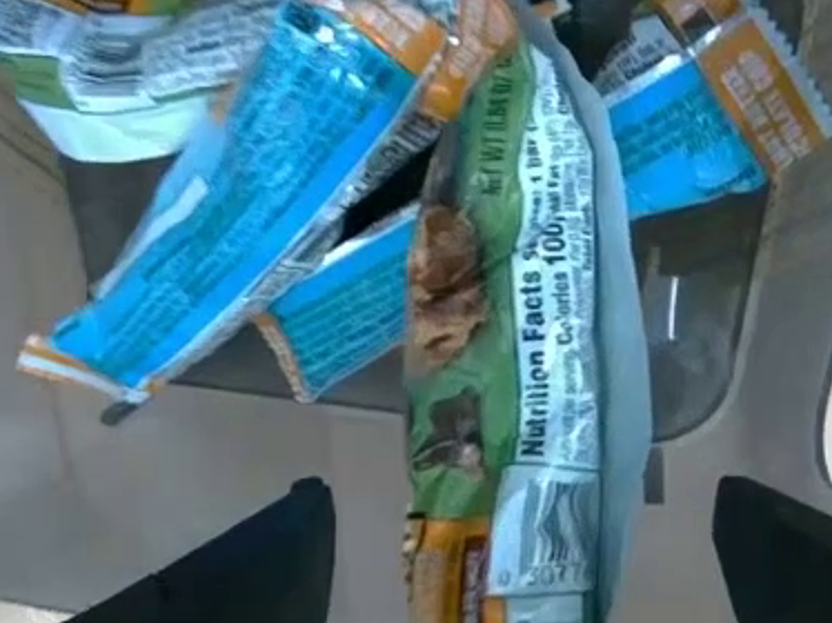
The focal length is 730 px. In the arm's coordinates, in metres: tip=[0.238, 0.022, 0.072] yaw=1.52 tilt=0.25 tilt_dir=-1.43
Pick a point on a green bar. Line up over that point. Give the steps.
Green bar: at (512, 421)
Where the gripper would land: (542, 515)
Gap right in the image ≈ -0.006 m
Gap up in the image ≈ 0.015 m
Image right, in the arm's axes = (cos(yaw), sin(yaw)) = (cos(1.52), sin(1.52)) = (0.051, 0.999)
Image up, in the arm's axes = (-sin(yaw), cos(yaw)) = (-0.999, 0.051)
Move = gap right · image right + gap up · image up = -0.006 · (0.051, 0.999) + 0.015 · (-0.999, 0.051) = (-0.015, -0.005) m
New position = tip + move = (0.238, 0.022) + (-0.015, -0.005) = (0.223, 0.017) m
Length of the move = √((-0.015)² + (-0.005)²) = 0.016 m
Lined up before the move (within 0.02 m)? 0.016 < 0.02, so yes
